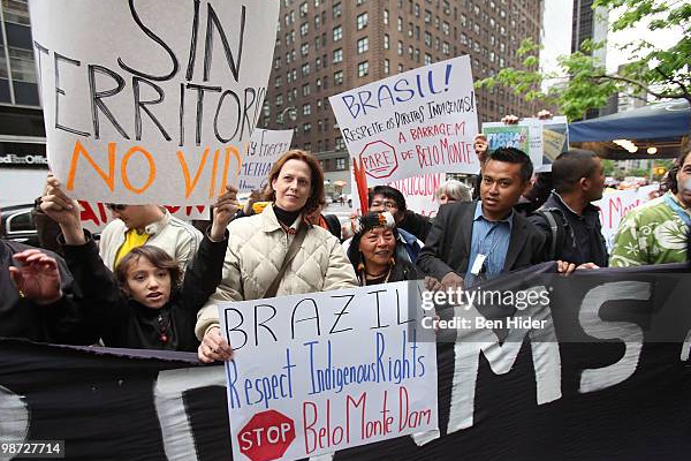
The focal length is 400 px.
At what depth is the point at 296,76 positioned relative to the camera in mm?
54950

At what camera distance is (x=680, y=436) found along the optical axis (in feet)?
6.78

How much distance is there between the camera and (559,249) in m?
2.37

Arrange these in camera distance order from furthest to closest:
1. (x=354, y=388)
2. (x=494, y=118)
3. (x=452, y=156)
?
(x=494, y=118)
(x=452, y=156)
(x=354, y=388)

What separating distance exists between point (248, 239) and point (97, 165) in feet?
2.47

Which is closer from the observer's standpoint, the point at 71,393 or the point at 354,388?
the point at 71,393

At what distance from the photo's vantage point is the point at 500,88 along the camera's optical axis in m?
63.9

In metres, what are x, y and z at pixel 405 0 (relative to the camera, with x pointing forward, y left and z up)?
(46.38, -6.99, 26.62)

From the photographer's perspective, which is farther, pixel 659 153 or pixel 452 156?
pixel 659 153

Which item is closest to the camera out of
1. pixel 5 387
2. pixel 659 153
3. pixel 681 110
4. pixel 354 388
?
pixel 5 387

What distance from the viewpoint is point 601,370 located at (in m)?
1.99

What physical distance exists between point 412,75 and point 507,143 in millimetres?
1372

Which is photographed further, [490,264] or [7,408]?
[490,264]

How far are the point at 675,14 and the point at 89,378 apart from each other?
29.8 ft

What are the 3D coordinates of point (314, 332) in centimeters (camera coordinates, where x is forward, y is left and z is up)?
(156, 12, -40)

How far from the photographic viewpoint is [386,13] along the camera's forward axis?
44694 millimetres

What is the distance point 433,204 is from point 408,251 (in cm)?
196

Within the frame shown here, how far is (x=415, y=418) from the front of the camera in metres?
1.75

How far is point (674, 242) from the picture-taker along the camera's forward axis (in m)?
2.17

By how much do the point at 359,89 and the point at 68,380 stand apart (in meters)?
2.86

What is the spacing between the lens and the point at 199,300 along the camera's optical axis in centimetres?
166

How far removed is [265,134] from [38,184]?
8847 millimetres

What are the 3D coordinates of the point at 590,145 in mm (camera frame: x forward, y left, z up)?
(7412, -4518, 1563)
